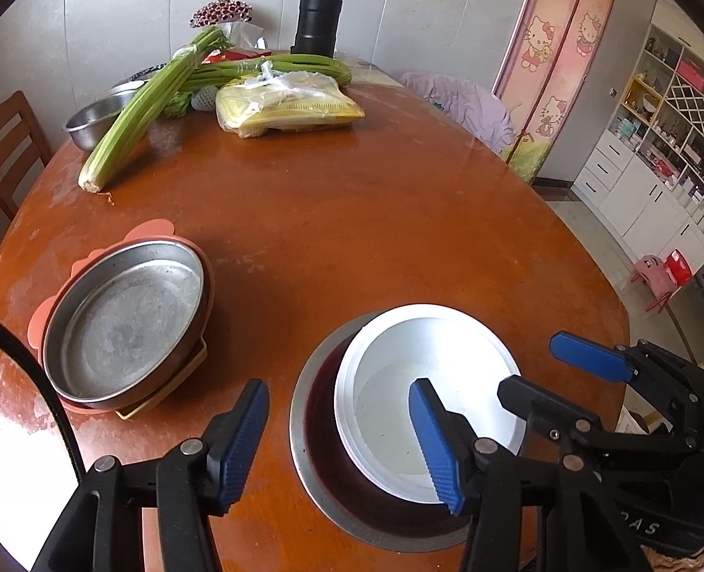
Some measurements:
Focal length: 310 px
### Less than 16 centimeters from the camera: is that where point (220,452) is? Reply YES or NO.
YES

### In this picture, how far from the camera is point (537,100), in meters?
1.456 meters

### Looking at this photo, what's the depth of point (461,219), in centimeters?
35.2 centimeters

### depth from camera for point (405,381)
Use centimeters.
19.0 centimeters

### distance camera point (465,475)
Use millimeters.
66 millimeters

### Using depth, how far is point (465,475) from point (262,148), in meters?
0.422 meters

